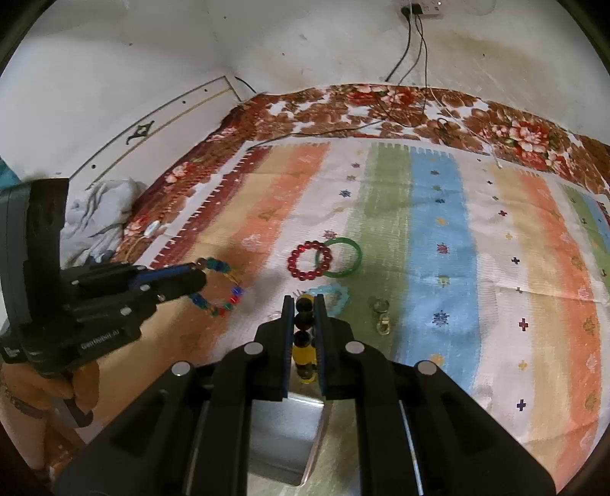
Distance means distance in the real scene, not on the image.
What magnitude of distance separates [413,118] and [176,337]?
880 millimetres

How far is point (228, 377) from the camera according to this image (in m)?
0.06

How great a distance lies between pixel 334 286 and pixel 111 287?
0.901 ft

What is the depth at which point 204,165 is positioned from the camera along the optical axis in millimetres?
691

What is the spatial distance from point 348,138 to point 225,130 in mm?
548

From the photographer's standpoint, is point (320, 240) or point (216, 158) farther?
point (216, 158)

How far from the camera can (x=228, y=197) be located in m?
0.54

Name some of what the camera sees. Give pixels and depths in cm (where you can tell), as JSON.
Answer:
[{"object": "shiny tray", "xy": [282, 439], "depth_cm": 19.7}, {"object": "light blue bead bracelet", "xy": [336, 294]}, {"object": "striped cloth", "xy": [439, 214], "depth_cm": 37.6}]

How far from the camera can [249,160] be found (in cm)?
65.1

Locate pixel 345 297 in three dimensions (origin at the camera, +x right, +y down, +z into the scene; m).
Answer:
(0.055, 0.069, 0.314)

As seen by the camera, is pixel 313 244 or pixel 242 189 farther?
pixel 242 189

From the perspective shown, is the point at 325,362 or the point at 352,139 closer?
the point at 325,362

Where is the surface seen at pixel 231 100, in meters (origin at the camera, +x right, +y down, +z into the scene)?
(-0.380, -0.752, 0.991)

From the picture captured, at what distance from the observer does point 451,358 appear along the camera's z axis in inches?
8.62

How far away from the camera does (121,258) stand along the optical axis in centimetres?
44.7

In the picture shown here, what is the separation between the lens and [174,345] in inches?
11.47

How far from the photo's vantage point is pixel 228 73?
0.94m

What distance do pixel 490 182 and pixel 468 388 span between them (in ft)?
1.50
